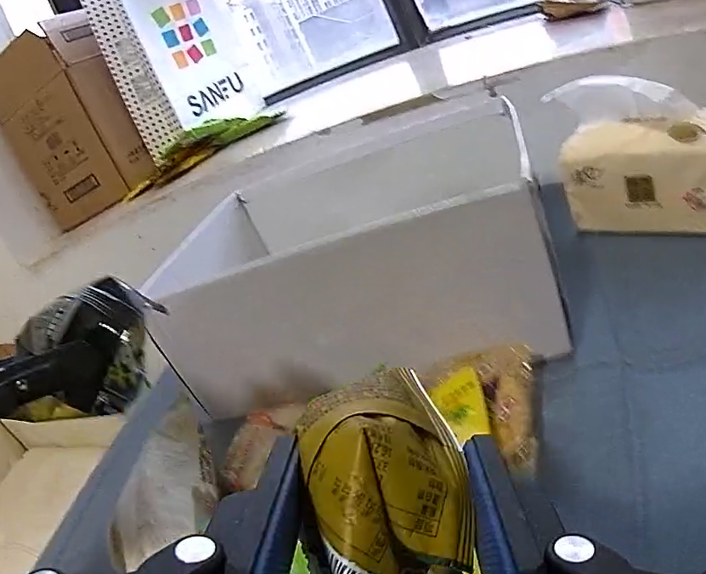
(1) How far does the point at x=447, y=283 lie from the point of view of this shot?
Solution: 0.298 meters
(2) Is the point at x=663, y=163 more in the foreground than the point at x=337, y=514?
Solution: nope
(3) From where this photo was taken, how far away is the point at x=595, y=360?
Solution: 0.294 meters
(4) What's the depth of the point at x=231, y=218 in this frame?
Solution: 0.510 meters
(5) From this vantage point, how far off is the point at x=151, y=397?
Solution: 0.499 meters
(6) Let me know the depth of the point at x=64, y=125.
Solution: 0.848 meters
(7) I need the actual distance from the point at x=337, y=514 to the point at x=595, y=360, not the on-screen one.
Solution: 0.254 meters
